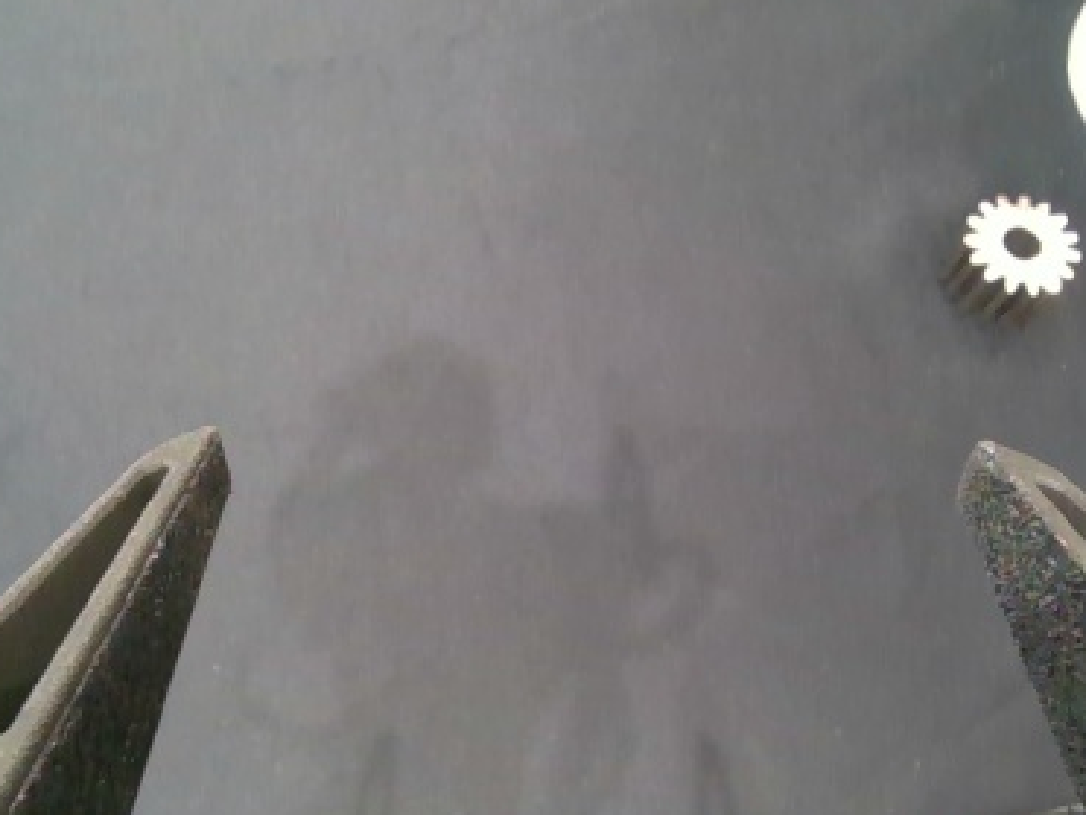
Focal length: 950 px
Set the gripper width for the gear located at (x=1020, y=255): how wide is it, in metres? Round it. 0.04 metres
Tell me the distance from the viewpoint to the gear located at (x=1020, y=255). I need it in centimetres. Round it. 36 centimetres
